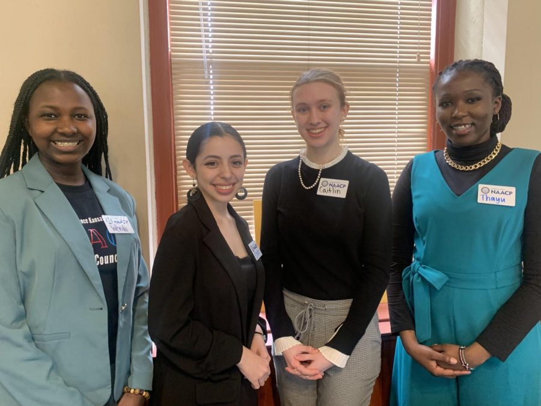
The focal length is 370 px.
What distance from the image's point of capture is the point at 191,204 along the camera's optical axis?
3.87 ft

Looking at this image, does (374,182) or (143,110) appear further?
(143,110)

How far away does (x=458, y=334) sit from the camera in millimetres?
1304

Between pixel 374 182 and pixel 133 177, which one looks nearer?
pixel 374 182

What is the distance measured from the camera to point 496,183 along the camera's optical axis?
4.15ft

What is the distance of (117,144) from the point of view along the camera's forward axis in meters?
1.56

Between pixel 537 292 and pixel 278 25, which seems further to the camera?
pixel 278 25

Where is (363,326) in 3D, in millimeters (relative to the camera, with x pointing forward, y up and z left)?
(1234, -414, -313)

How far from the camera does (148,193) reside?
169cm

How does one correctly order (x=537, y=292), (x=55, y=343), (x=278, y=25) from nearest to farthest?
(x=55, y=343) → (x=537, y=292) → (x=278, y=25)

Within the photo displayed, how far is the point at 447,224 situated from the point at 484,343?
409 mm

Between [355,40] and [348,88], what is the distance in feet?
0.83

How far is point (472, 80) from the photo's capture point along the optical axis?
4.14ft

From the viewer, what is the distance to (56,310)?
3.39 feet

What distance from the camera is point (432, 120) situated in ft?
6.91

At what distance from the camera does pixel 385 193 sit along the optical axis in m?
1.26

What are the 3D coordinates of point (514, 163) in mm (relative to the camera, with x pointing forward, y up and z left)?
(1275, 135, -843)

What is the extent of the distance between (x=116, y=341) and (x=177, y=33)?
1.41m

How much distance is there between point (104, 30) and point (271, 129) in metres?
0.87

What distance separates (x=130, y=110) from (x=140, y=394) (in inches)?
42.7

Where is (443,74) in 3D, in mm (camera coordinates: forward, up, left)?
(1350, 471, -632)

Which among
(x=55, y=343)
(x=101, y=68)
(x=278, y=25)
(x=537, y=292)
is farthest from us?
(x=278, y=25)

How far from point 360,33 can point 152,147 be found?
1.25m
